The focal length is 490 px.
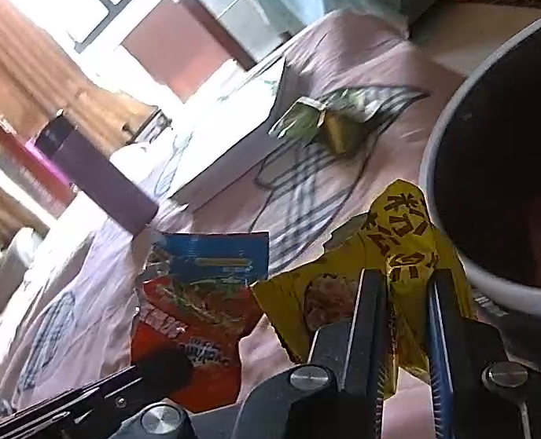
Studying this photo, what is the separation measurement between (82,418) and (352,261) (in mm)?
120

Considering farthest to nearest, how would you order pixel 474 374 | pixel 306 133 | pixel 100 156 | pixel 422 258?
pixel 100 156, pixel 306 133, pixel 422 258, pixel 474 374

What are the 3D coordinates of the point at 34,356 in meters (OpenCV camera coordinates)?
(-0.397, 0.227, 0.708)

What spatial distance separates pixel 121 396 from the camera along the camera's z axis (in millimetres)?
188

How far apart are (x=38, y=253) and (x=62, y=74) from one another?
72.70 inches

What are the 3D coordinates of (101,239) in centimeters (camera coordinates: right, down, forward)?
(-30.6, 4.2, 83.1)

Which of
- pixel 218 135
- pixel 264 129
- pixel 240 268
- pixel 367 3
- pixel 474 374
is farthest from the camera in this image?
pixel 367 3

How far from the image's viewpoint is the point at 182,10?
354.1cm

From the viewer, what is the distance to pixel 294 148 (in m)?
0.445

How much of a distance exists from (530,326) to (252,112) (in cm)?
41.9

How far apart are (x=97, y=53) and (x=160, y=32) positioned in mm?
577

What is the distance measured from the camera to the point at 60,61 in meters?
3.539

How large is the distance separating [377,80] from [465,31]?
3.999 ft

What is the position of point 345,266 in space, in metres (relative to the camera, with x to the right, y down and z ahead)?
(0.022, 0.014, 0.140)

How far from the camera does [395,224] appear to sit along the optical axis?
0.427 feet

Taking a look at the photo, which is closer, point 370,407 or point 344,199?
point 370,407

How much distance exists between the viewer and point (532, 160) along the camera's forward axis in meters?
0.257

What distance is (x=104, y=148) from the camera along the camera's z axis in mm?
3898

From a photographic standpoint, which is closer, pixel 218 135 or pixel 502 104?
pixel 502 104

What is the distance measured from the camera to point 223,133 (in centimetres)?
55.9

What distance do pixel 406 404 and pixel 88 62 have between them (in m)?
4.054

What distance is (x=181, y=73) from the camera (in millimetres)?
3751
